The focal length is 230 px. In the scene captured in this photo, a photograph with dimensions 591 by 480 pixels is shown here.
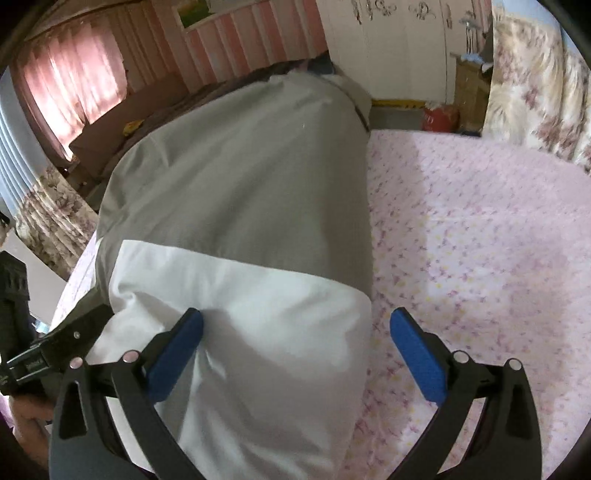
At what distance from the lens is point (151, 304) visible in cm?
11.3

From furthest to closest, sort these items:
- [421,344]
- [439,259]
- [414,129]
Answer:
[414,129], [439,259], [421,344]

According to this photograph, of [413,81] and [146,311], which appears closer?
[146,311]

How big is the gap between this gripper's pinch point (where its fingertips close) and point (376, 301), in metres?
0.06

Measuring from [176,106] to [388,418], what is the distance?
2.86 m

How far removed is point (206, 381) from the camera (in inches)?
3.61

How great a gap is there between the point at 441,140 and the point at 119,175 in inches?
15.93

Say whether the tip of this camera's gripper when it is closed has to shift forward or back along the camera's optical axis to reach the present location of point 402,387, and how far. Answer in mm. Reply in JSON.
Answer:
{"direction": "back", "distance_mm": 24}

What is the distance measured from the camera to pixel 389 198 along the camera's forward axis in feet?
0.65

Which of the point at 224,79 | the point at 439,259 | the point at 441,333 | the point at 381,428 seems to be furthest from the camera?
the point at 224,79

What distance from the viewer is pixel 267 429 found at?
0.08 m

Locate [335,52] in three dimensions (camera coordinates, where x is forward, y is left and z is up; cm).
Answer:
(161.7, -37.7, 185.6)

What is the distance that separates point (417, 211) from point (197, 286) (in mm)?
183

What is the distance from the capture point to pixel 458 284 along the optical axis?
13.2cm

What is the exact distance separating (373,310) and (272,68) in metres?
2.72

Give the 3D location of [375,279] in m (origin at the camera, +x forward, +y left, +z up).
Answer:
(0.154, -0.056, -0.026)

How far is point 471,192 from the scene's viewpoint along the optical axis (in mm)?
179

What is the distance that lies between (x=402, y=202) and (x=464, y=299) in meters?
0.10

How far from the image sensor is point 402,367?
0.371ft

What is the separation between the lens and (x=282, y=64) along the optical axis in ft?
6.79

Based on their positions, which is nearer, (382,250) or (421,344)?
(421,344)

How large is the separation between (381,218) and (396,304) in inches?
3.08

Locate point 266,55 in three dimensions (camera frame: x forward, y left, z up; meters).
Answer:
(2.132, 0.380, 2.373)

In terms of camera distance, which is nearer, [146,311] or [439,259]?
[146,311]

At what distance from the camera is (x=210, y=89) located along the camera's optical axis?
205.9cm

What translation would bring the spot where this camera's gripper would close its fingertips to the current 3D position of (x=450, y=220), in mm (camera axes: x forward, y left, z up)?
(37, -134, 56)

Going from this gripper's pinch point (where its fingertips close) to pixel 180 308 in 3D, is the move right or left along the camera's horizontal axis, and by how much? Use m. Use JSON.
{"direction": "left", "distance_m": 0.067}
